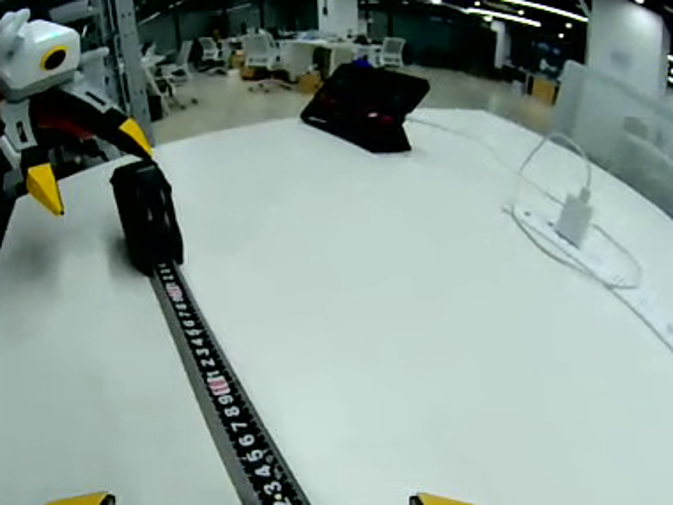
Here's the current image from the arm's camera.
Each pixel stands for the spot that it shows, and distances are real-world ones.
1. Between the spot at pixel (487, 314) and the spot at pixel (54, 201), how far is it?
36.2 centimetres
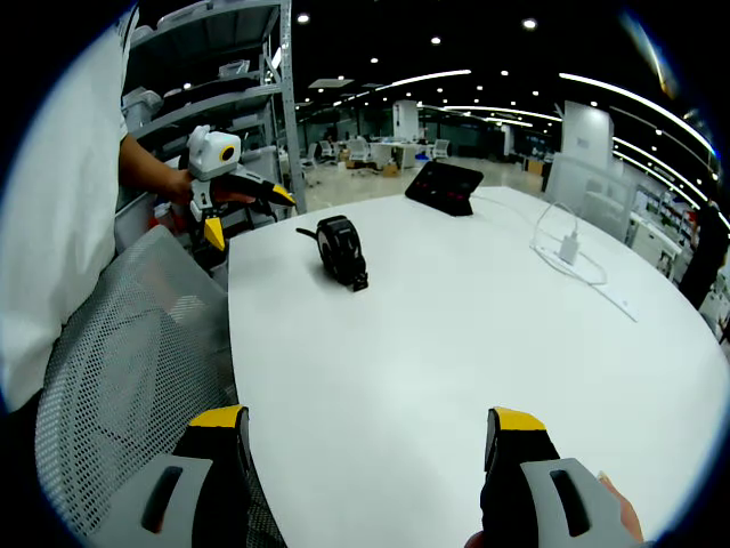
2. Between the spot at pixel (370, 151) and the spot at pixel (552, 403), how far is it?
484.4 centimetres
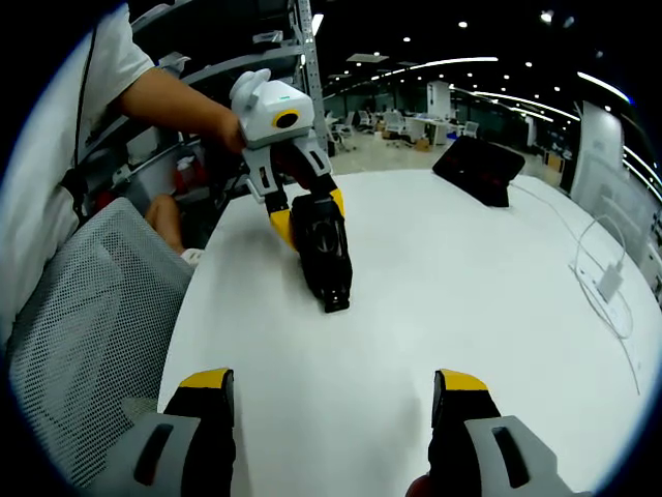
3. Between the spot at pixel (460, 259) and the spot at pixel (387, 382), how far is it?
17.6 centimetres
